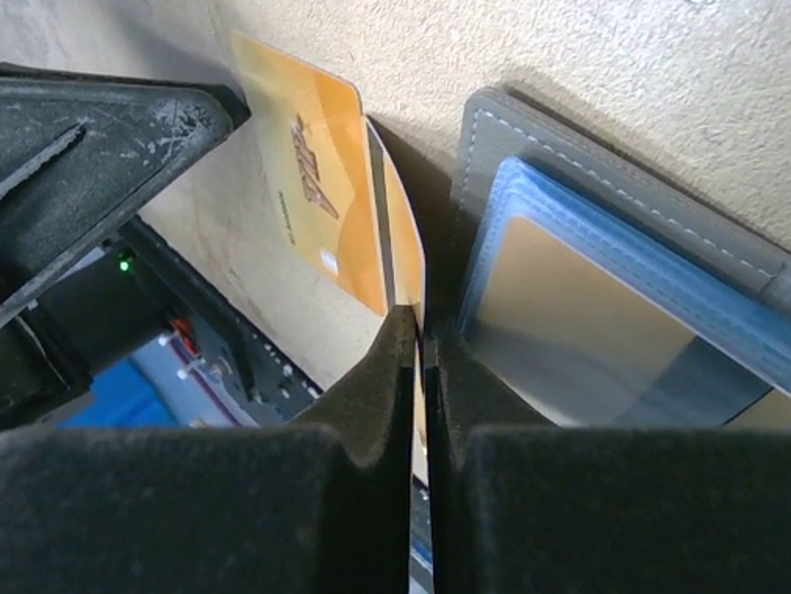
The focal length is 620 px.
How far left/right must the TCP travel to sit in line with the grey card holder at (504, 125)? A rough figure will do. 15 mm to the right.
